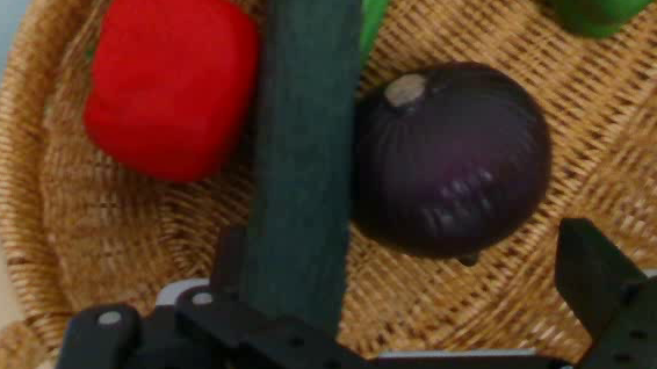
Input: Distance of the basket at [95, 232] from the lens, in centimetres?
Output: 30.8
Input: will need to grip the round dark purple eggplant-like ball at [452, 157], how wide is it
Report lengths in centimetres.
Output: 7.2
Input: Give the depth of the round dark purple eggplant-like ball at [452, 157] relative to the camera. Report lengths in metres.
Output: 0.246
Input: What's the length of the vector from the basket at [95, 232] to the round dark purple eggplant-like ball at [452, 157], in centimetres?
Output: 15.8
